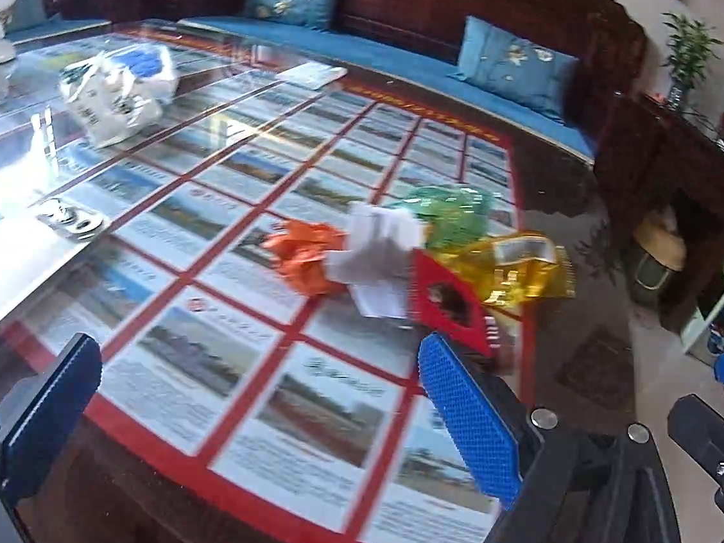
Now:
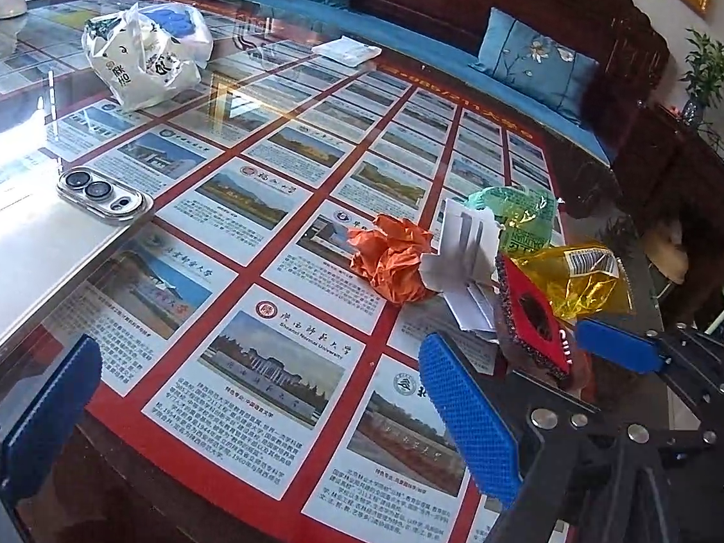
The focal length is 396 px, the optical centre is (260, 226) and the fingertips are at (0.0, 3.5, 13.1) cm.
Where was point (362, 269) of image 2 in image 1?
[283, 269]
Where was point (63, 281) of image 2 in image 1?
[35, 285]
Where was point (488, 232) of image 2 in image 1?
[406, 228]
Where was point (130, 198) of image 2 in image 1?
[91, 220]
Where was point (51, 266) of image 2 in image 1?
[27, 276]
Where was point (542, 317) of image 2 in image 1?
[461, 304]
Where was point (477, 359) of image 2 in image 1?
[395, 345]
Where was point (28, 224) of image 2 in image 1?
[10, 245]
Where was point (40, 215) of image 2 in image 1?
[20, 238]
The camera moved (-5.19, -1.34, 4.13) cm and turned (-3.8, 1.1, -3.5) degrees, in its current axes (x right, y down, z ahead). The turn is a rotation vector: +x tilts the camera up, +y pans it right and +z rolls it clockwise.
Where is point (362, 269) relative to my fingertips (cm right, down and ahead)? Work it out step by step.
Same point in image 1: (283, 269)
Lens distortion: small
With the camera's turn undone = (283, 269) rotated by (3.8, -1.1, 3.5) degrees = (273, 244)
Disparity in x = 273 - 362 = -89 px
Pixels from centre = 273 - 260 = 13 px
Depth = (focal length × move right - pixels from centre × move ahead) / disparity = (396 × (-5.19) - 13 × 4.13) / (-89) = (-2055.24 - 53.69) / (-89) = -2108.93 / (-89) = 23.7 cm
Right of the camera ≈ 6.3 cm
Down from the camera ≈ 2.7 cm
From the fingertips = (right, down, depth) - fingertips = (6.3, 2.7, 23.7) - (0.0, 3.5, 13.1) = (6.3, -0.8, 10.6) cm
Between the fingers? no
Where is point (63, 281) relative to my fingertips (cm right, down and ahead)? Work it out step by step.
Same point in image 1: (35, 285)
Lens distortion: too large to triangulate
Estimated depth ≈ 18.6 cm
Right of the camera ≈ -10.3 cm
Down from the camera ≈ 2.9 cm
From the fingertips = (right, down, depth) - fingertips = (-10.3, 2.9, 18.6) - (0.0, 3.5, 13.1) = (-10.3, -0.6, 5.5) cm
Between the fingers? no
